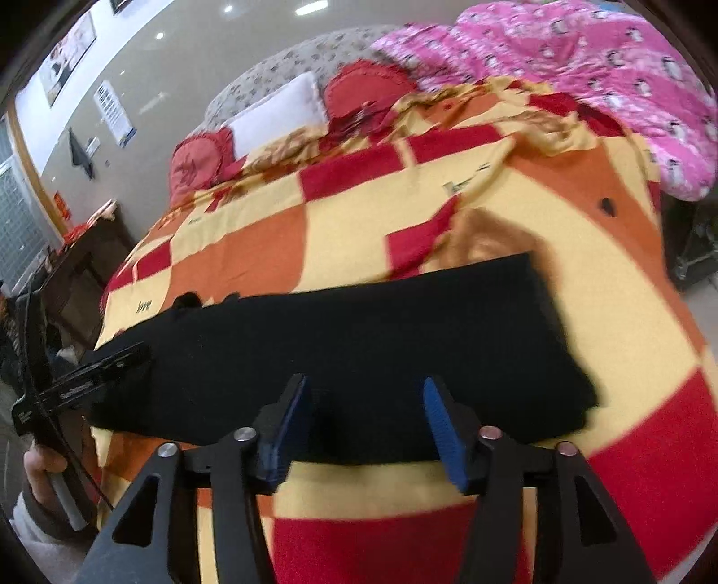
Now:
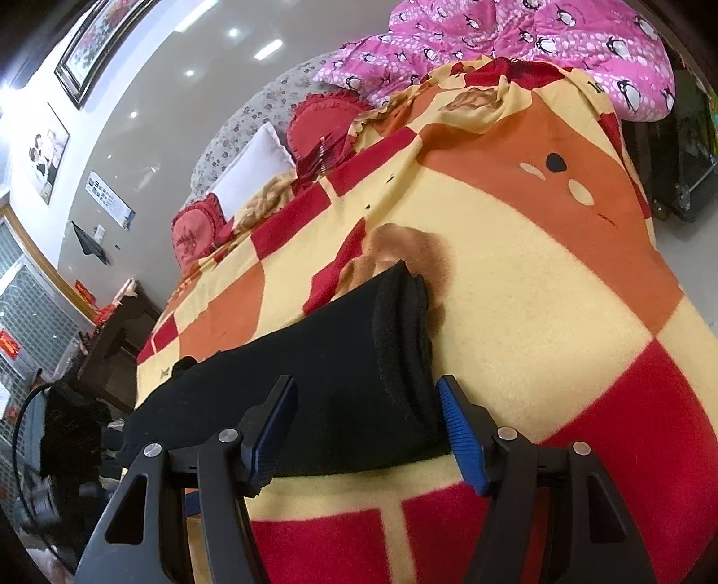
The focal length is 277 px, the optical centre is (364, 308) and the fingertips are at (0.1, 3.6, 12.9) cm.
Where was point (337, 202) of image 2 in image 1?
[413, 168]
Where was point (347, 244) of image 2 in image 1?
[441, 214]
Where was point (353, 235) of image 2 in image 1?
[447, 207]
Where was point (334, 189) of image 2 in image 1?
[414, 155]
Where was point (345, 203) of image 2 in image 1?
[422, 172]
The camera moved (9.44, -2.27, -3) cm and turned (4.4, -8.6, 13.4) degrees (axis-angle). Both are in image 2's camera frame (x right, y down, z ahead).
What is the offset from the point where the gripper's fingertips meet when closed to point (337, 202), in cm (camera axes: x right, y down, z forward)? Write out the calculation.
In image 1: (413, 168)
Lens distortion: significant, but it mostly cancels in the depth
Without the rotation = (413, 168) rotated by (-4.4, 8.6, -13.4) degrees = (423, 178)
Parallax in x = 423 − 337 = 86 px
Pixels from centre = 423 − 364 = 59 px
Depth = (focal length × move right − pixels from centre × move ahead) / parallax = (277 × 9.44 − 59 × (-3)) / 86 = (2614.88 − (-177)) / 86 = 2791.88 / 86 = 32.5 cm
Right of the camera ≈ -3.3 cm
Down from the camera ≈ -13.1 cm
Offset = (right, down, depth) − fingertips = (-3.3, -13.1, 32.5) − (0.1, 3.6, 12.9) = (-3.4, -16.7, 19.6) cm
Between the fingers? no
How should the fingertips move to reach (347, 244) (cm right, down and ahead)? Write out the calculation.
In image 1: (441, 214)
Lens distortion: small
Without the rotation = (441, 214) rotated by (-4.4, 8.6, -13.4) degrees = (462, 213)
Parallax in x = 462 − 347 = 115 px
Pixels from centre = 462 − 364 = 98 px
Depth = (focal length × move right − pixels from centre × move ahead) / parallax = (277 × 9.44 − 98 × (-3)) / 115 = (2614.88 − (-294)) / 115 = 2908.88 / 115 = 25.3 cm
Right of the camera = (x − centre x) × depth / focal length = (347 − 364) × 25.3 / 277 = -1.6 cm
Down from the camera = (y − centre y) × depth / focal length = (244 − 308) × 25.3 / 277 = -5.8 cm
Offset = (right, down, depth) − fingertips = (-1.6, -5.8, 25.3) − (0.1, 3.6, 12.9) = (-1.7, -9.4, 12.4) cm
Between the fingers? no
